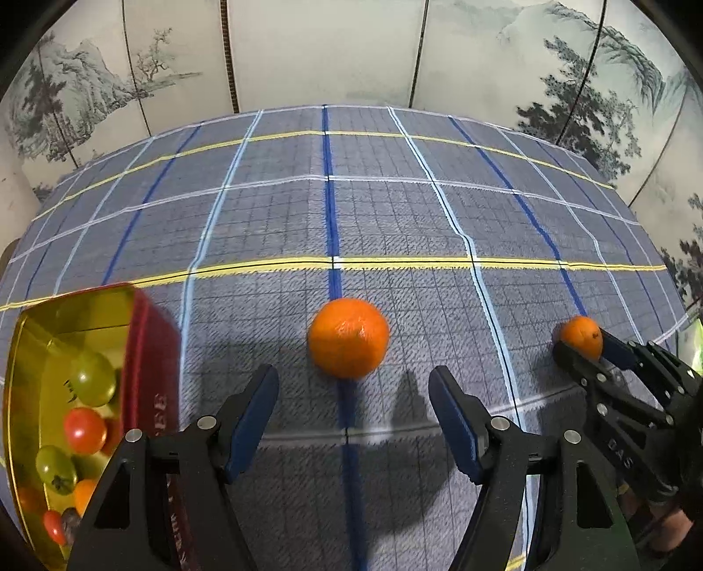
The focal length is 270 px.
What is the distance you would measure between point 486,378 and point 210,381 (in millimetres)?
164

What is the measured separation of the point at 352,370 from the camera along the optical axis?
0.123 meters

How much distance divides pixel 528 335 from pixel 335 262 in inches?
5.80

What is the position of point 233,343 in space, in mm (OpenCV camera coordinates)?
(-70, 28, 149)

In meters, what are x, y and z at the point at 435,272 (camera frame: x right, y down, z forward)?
(0.058, -0.017, 0.183)

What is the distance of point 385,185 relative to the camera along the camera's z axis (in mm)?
235

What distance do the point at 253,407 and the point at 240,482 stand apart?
0.065 metres

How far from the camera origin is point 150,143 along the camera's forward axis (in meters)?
0.308

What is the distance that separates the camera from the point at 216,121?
1.087 ft

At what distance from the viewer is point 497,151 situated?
31.2 cm

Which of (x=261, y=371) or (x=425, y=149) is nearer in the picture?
(x=261, y=371)

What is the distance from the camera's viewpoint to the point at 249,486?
10.6cm

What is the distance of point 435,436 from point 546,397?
8.6 centimetres

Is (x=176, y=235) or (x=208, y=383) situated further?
(x=176, y=235)

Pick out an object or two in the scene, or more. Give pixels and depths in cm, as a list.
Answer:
- orange [348, 337]: 12.2 cm
- plaid cloth [396, 220]: 21.0 cm
- red tin [152, 352]: 11.0 cm

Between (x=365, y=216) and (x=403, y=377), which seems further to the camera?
(x=365, y=216)

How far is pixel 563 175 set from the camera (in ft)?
1.039

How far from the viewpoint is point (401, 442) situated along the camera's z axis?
4.91 inches
